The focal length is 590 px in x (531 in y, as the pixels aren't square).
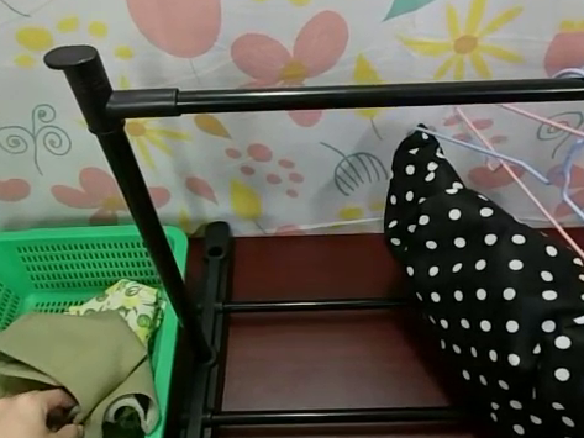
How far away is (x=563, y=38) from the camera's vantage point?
564mm

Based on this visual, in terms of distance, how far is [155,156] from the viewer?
710 millimetres

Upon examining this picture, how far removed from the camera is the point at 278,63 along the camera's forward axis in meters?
0.598

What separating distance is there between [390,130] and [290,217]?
8.16 inches

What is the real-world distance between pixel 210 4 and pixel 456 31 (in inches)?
9.34

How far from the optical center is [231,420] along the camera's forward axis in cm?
64.2

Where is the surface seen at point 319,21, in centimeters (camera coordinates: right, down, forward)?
(2.7, -21.2, 57.2)

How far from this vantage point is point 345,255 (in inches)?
34.36

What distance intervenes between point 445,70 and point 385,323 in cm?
34.7

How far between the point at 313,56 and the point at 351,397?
1.381 feet

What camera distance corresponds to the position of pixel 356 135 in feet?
2.277

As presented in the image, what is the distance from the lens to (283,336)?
2.436ft

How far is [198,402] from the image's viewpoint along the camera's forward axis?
627mm

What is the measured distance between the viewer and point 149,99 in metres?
0.372

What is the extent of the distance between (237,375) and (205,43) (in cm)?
41.7

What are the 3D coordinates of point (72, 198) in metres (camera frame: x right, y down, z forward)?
(-0.296, -0.030, 0.799)

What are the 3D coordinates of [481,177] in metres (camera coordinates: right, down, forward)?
(0.245, -0.060, 0.754)

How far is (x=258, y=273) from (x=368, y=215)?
0.598 feet
